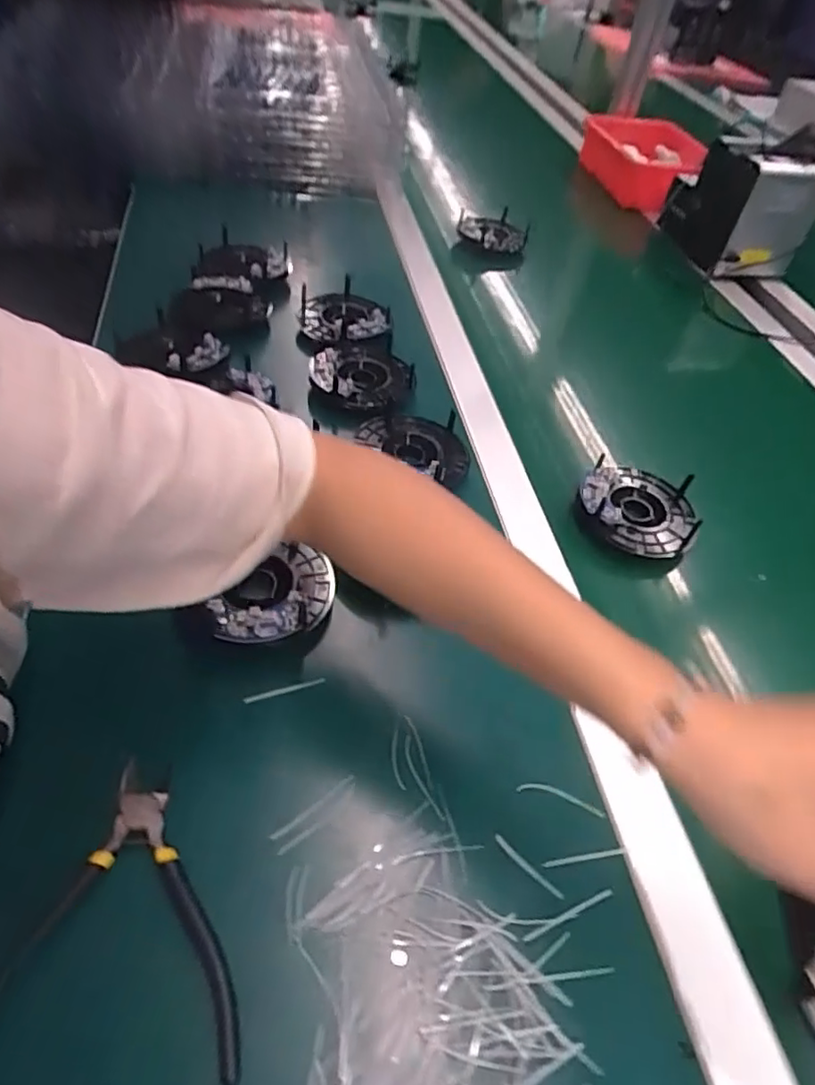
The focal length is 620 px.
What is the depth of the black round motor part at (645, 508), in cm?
52.9
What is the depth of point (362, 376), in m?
0.588
